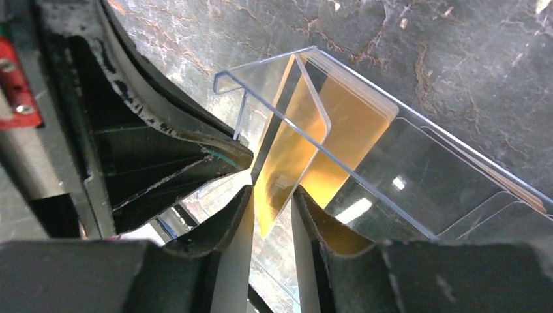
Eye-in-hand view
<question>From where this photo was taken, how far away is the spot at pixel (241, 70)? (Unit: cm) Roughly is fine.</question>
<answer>18 cm or so.</answer>
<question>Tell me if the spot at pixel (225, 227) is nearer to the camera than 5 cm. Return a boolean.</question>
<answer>false</answer>
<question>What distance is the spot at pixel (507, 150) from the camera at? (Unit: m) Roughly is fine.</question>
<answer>Close to 0.11 m.</answer>
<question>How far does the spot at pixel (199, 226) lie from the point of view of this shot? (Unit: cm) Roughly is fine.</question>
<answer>It's about 9 cm away.</answer>
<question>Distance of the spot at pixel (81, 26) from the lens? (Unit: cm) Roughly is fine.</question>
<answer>About 6 cm.</answer>
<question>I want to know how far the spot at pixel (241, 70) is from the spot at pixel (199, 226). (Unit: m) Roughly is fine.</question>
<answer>Best guess: 0.12 m.</answer>
